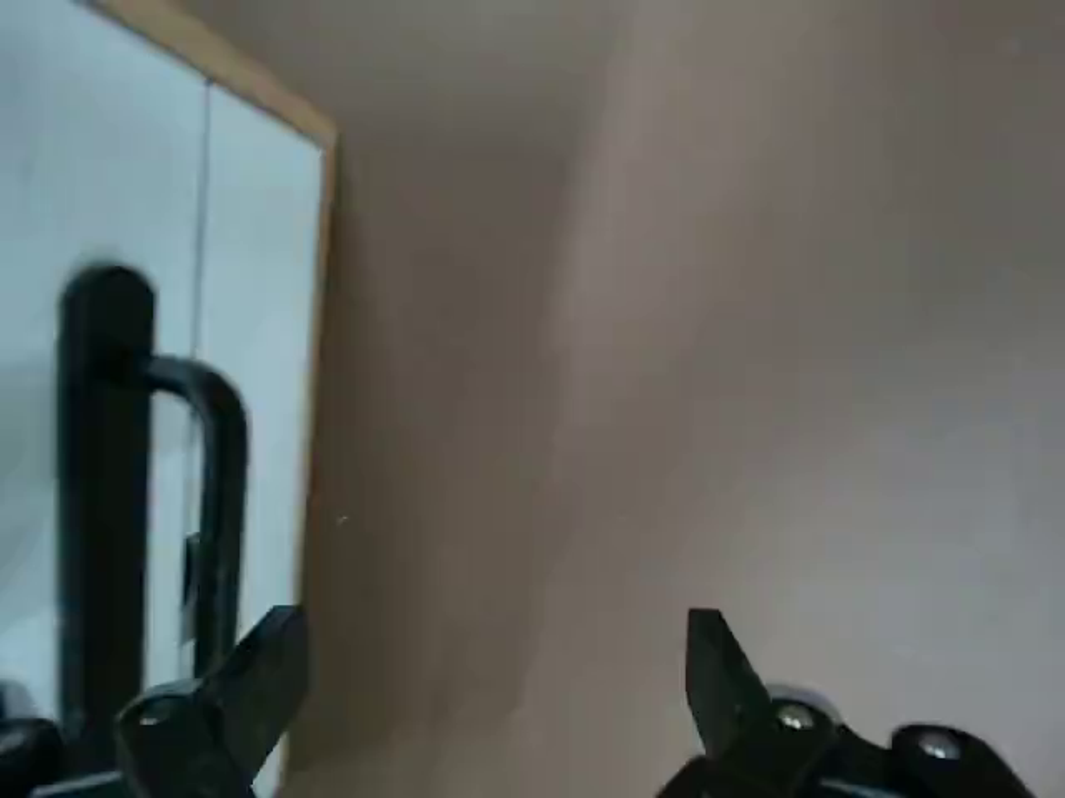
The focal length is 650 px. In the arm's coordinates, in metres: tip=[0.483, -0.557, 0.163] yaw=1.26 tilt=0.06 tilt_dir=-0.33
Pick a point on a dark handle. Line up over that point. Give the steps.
Dark handle: pixel (113, 501)
Spot straight below the gripper: (524, 452)
Offset right in the image: about -0.100 m
Offset up in the image: about 0.026 m (measured in the arm's xy plane; from this camera angle, the point appears below the landing spot)
Image right, in the arm's axes = (cos(yaw), sin(yaw)) = (cos(1.26), sin(1.26)) = (0.306, 0.952)
Image up, in the arm's axes = (-sin(yaw), cos(yaw)) = (-0.952, 0.306)
Move = offset right * image right + offset up * image up = -0.100 * (0.306, 0.952) + 0.026 * (-0.952, 0.306) = (-0.055, -0.087) m
Target = tip + move = (0.483, -0.557) + (-0.055, -0.087) = (0.428, -0.644) m
Length of the move = sqrt((-0.055)^2 + (-0.087)^2) = 0.103 m
Lined up to begin with (within 0.02 m)? 0.103 >= 0.02, so no
